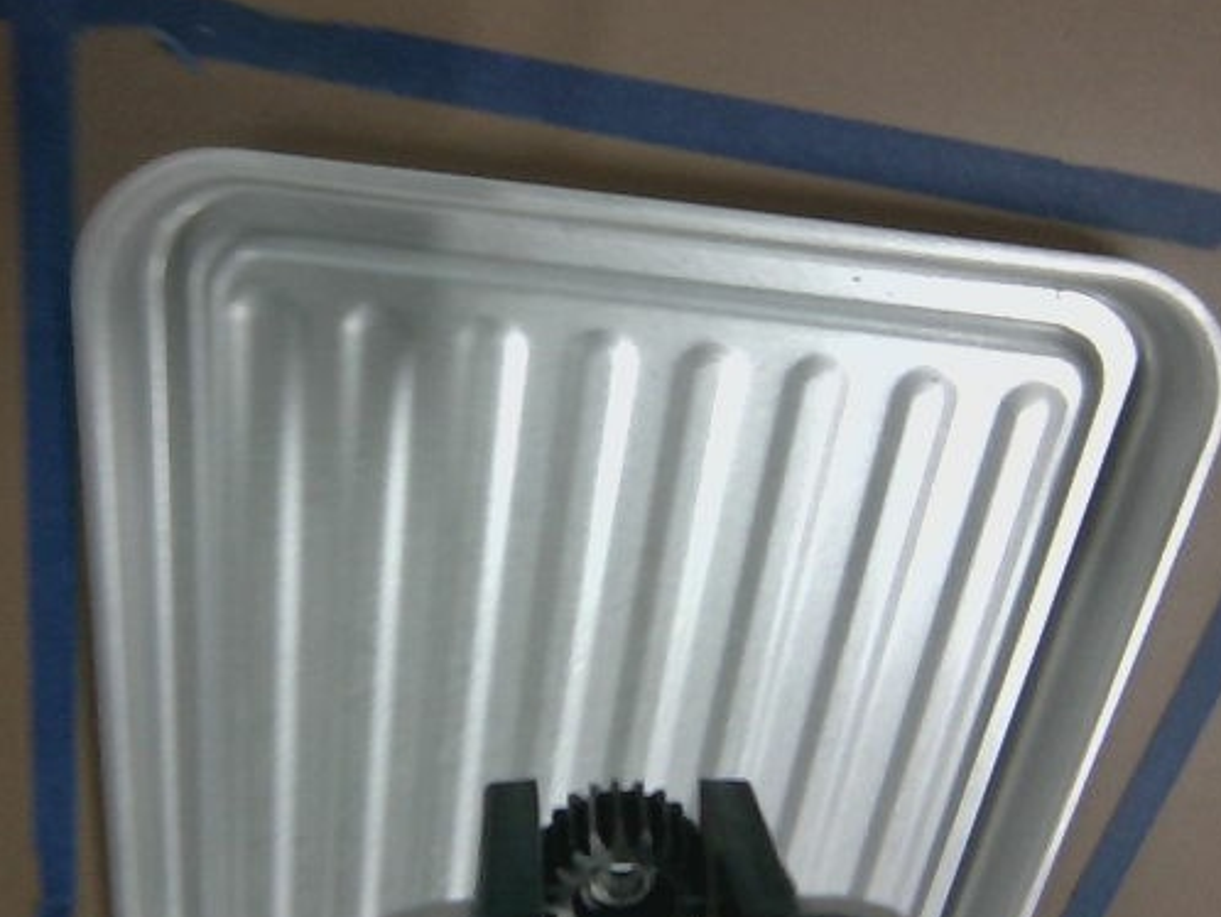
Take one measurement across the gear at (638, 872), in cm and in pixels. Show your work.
Actual size ≈ 1.8 cm
Edges: (545, 872), (699, 872)
Apparent size = 699 − 545 = 154 px
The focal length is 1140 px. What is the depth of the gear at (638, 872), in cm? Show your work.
Depth = focal length × actual size / apparent size = 1140 × 1.8 / 154 = 13.3 cm
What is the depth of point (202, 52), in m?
0.188
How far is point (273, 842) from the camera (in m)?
0.257
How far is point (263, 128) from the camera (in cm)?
19.3
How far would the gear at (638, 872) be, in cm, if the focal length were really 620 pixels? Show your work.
Depth = focal length × actual size / apparent size = 620 × 1.8 / 154 = 7.2 cm
